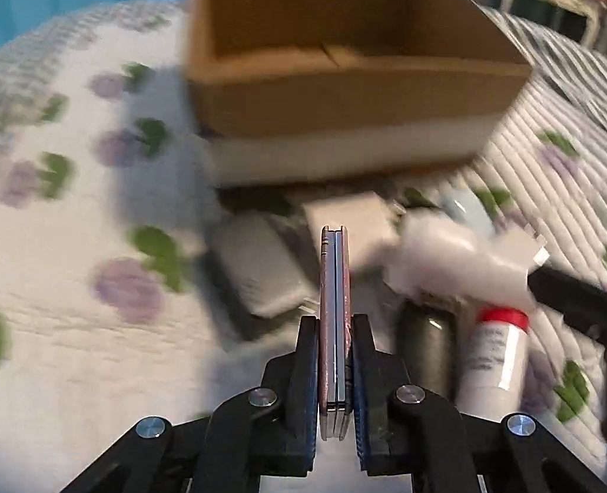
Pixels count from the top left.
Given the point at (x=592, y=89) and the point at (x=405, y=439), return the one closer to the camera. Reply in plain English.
The point at (x=405, y=439) is nearer the lens.
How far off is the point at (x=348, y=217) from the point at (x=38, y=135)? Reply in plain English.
It comes to 25.2 centimetres.
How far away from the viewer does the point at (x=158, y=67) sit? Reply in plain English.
The depth is 31.1 centimetres.
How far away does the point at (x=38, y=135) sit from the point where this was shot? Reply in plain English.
22.4 centimetres from the camera.
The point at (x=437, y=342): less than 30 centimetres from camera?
yep
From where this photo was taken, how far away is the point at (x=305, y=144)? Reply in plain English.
19.7 centimetres or so.
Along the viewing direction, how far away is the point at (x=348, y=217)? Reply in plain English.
That's 23.0 centimetres.
